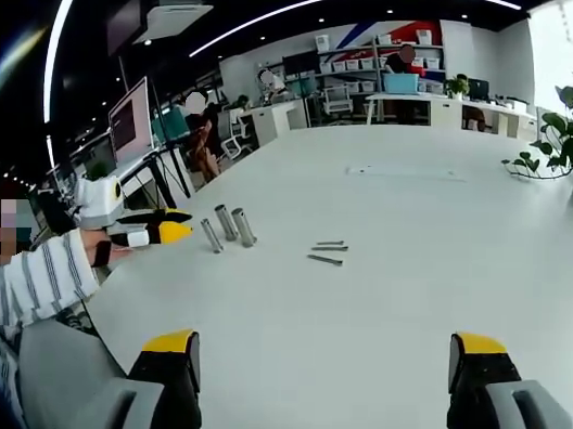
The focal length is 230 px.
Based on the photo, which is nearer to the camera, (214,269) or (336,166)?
(214,269)

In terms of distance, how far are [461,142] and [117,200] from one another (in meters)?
0.96

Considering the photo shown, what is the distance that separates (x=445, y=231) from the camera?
290mm

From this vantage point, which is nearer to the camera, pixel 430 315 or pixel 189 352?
pixel 189 352

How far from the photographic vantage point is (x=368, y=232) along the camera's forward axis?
33.4 centimetres

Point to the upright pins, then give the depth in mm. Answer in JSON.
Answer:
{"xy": [228, 229], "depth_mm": 396}

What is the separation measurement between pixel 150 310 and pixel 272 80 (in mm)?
4949

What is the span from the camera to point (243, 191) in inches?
23.04

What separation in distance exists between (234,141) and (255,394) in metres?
2.68

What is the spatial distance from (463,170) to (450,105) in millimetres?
2426

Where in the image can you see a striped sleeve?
[27, 278]

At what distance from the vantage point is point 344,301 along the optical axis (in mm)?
241

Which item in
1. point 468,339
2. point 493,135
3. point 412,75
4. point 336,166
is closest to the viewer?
point 468,339

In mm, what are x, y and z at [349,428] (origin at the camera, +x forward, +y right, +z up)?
(122, 46, -175)

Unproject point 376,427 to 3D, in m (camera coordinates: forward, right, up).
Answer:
(0.116, 0.067, -0.173)

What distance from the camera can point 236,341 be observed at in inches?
8.94

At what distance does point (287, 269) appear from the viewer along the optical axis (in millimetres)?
310

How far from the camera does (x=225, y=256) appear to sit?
0.37 metres

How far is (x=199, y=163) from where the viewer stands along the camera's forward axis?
2138 mm
